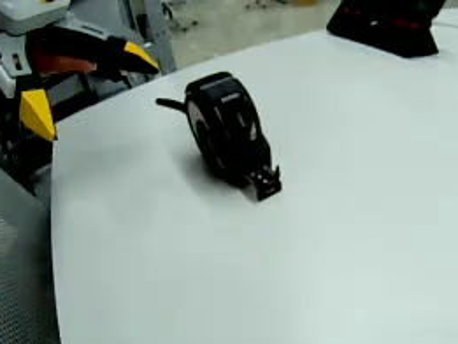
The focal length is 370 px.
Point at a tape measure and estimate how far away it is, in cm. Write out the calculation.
Location: (232, 127)
Endpoints: (191, 82), (274, 192)
Size in the image = sqrt((274 - 191)**2 + (192 - 82)**2) = 138 px
Physical size ~ 12.2 cm
Depth = focal length * physical size / size in the image = 370 * 12.2 / 138 = 32.7 cm
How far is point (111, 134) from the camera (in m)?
0.469
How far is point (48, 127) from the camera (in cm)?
25.7
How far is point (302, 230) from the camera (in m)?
0.269
